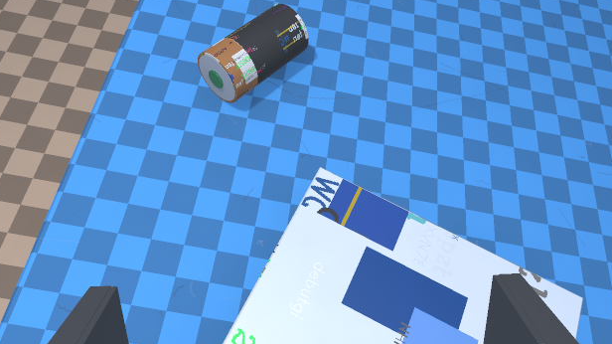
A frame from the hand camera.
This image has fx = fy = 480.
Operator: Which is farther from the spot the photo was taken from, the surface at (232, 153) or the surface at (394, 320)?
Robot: The surface at (232, 153).
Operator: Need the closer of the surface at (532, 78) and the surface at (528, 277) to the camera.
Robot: The surface at (528, 277).
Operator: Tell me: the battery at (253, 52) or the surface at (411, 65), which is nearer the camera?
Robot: The battery at (253, 52).
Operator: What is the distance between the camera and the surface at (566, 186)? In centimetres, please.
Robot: 29.8 centimetres.
